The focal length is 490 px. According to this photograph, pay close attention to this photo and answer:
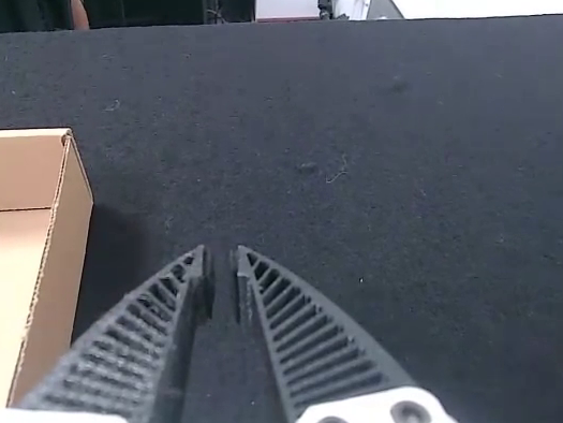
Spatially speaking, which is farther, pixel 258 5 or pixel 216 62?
pixel 258 5

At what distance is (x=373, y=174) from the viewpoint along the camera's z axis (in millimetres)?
293

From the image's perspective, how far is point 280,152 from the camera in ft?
0.993

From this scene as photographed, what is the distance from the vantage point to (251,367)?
0.214m

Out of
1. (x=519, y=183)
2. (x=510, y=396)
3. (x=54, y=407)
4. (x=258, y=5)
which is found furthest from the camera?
(x=258, y=5)

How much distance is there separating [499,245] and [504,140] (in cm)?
8.8

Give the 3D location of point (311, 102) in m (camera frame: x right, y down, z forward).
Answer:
(0.021, -0.076, 0.337)

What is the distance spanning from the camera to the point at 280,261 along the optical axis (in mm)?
250

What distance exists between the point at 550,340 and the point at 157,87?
11.09 inches

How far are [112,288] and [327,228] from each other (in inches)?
4.54

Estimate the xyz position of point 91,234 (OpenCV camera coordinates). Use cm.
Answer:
(-10.2, 1.2, 25.7)

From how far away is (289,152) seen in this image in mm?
303

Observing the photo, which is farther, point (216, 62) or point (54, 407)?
point (216, 62)

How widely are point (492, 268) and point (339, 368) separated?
18.5cm

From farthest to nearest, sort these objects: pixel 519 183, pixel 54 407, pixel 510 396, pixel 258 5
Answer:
pixel 258 5 → pixel 519 183 → pixel 510 396 → pixel 54 407

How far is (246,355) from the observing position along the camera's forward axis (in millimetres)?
217

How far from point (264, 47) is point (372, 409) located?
34.2 cm

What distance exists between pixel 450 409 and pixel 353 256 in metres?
0.081

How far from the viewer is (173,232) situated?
26.0cm

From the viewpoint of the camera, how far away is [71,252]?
0.222 metres

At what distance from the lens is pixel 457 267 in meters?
0.251

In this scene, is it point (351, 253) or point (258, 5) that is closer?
point (351, 253)

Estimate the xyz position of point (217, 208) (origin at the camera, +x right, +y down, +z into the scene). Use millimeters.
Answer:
(-36, -1, 272)
